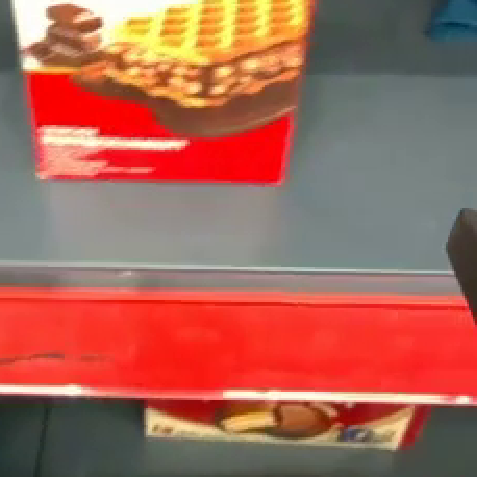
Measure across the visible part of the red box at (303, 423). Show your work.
Real size: about 27.3 cm
Opposite edges: (146, 418), (421, 428)
Size in pixels = sqrt((421 - 146)^2 + (428 - 418)^2) = 275 px
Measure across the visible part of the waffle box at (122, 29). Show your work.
Real size: about 11.0 cm
Opposite edges: (17, 29), (309, 29)
Size in pixels = 309 - 17 = 292 px
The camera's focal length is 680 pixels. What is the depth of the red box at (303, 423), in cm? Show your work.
Depth = focal length * real size / size in pixels = 680 * 27.3 / 275 = 67.5 cm
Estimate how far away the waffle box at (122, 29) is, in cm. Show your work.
Depth = focal length * real size / size in pixels = 680 * 11.0 / 292 = 25.6 cm
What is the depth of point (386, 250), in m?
0.263
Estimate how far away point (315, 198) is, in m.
0.288
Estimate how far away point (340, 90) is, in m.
0.347
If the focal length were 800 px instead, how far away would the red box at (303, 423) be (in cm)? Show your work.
Depth = focal length * real size / size in pixels = 800 * 27.3 / 275 = 79.4 cm
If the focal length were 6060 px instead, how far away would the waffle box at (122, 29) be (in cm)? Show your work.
Depth = focal length * real size / size in pixels = 6060 * 11.0 / 292 = 228.3 cm
